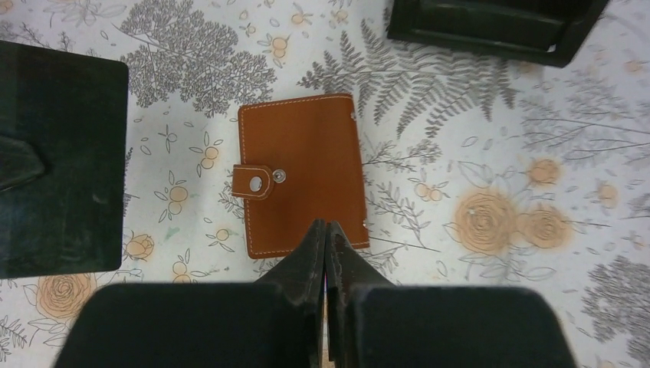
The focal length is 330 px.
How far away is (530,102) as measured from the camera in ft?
0.782

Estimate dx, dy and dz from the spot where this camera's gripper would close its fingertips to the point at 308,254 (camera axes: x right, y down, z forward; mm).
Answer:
(-5, 2, -49)

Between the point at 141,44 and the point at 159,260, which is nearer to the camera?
the point at 159,260

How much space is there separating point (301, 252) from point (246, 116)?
0.150 metres

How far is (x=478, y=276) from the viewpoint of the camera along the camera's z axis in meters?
0.221

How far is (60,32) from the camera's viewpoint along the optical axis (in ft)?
0.823

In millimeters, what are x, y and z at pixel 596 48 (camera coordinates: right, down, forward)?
(199, -103, 244)

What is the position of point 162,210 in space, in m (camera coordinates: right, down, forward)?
(-0.116, 0.016, 0.230)

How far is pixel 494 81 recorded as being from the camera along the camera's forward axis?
0.791 feet

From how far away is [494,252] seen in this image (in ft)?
0.733

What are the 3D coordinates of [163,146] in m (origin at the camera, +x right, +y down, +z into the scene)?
(-0.118, -0.030, 0.237)

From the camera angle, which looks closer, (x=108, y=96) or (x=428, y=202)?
(x=108, y=96)

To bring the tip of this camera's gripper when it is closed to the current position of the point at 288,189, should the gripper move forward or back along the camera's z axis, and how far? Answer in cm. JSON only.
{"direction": "forward", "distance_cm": 6.8}

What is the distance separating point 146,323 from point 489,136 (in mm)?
248

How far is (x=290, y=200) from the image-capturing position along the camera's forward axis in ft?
0.708

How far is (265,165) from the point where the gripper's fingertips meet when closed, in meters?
0.088

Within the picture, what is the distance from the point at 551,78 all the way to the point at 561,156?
58mm

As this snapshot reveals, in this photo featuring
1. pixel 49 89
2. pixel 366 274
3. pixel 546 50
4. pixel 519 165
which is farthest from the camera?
pixel 519 165

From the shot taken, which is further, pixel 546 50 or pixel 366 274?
pixel 546 50

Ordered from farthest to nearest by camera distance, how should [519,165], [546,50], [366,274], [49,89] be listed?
1. [519,165]
2. [546,50]
3. [49,89]
4. [366,274]

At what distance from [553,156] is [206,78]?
257 mm

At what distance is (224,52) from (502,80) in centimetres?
20.6

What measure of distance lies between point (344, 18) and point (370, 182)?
0.127 metres

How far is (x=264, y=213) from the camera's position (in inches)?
8.50

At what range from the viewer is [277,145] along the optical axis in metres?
0.221

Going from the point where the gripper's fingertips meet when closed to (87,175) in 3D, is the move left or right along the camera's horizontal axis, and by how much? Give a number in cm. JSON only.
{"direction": "left", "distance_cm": 9.3}

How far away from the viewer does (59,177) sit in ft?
0.407
